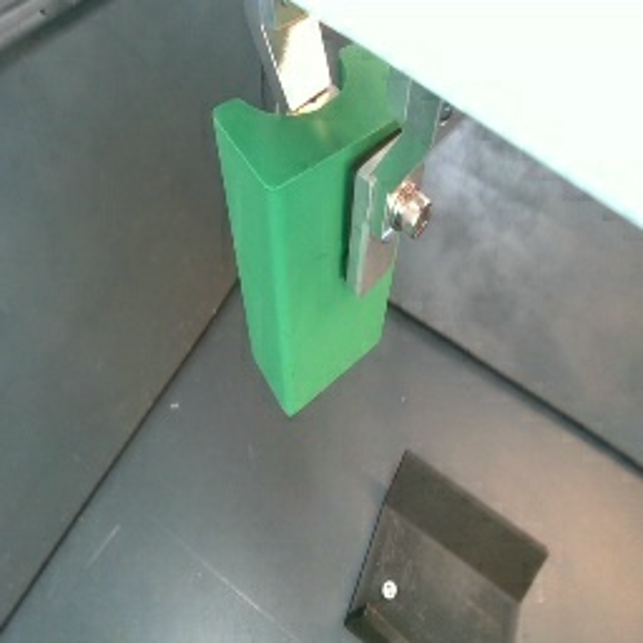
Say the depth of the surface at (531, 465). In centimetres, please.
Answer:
36.2 centimetres.
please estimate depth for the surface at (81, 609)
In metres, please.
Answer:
0.283 metres.
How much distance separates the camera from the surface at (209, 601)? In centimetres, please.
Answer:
29.3 centimetres.
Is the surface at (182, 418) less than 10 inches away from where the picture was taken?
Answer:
No.
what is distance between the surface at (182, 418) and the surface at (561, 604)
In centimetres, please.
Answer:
33.7 centimetres.
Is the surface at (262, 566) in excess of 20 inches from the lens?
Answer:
No.
